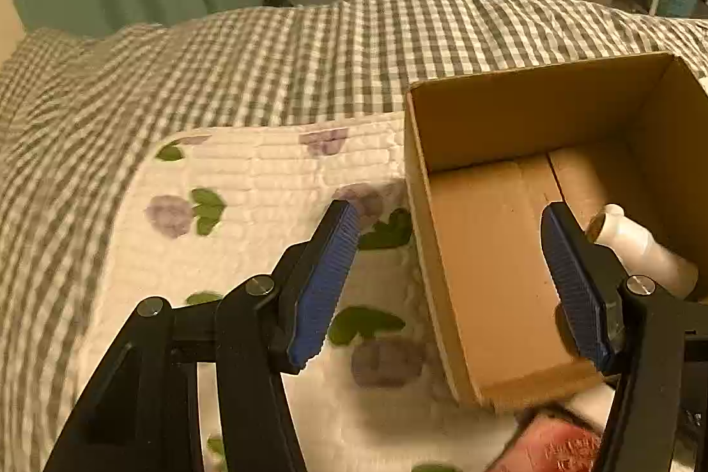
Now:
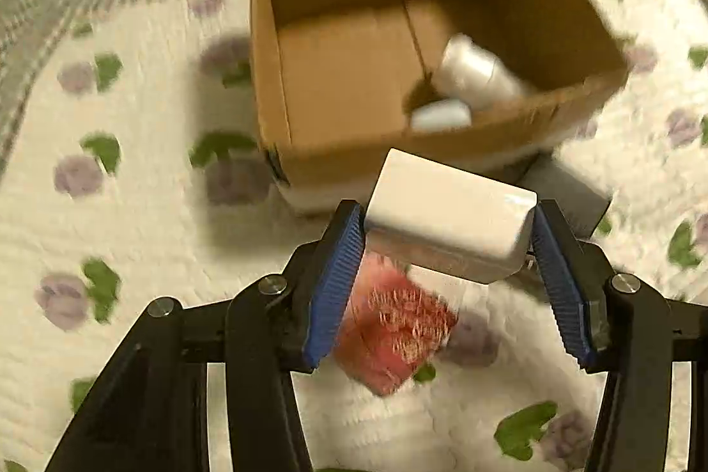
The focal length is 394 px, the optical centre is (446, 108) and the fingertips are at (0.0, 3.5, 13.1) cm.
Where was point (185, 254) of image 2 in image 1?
[333, 438]
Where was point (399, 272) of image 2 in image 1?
[572, 426]
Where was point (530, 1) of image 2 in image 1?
[682, 161]
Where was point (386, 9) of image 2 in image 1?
[530, 160]
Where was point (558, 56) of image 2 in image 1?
out of view
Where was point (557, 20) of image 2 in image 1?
out of view
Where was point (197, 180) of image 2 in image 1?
[339, 361]
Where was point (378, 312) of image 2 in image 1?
[556, 461]
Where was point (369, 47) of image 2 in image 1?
[519, 211]
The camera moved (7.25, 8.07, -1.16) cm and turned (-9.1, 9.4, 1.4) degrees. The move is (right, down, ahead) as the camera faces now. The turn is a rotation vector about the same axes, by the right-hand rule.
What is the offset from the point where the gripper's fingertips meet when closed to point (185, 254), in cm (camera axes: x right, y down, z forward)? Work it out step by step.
Same point in image 1: (333, 438)
Lens distortion: too large to triangulate
Depth ~ 19.8 cm
Right of the camera ~ -16.6 cm
Down from the camera ~ 9.2 cm
From the fingertips = (right, down, depth) - fingertips = (-16.6, 9.2, 19.8) - (0.0, 3.5, 13.1) = (-16.6, 5.7, 6.7) cm
Is that point where the fingertips would close? no
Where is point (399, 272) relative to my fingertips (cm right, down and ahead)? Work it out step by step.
Same point in image 1: (572, 426)
Lens distortion: too large to triangulate
Depth ~ 21.8 cm
Right of the camera ~ -2.8 cm
Down from the camera ~ 9.7 cm
From the fingertips = (right, down, depth) - fingertips = (-2.8, 9.7, 21.8) - (0.0, 3.5, 13.1) = (-2.8, 6.2, 8.7) cm
Is that point where the fingertips would close? no
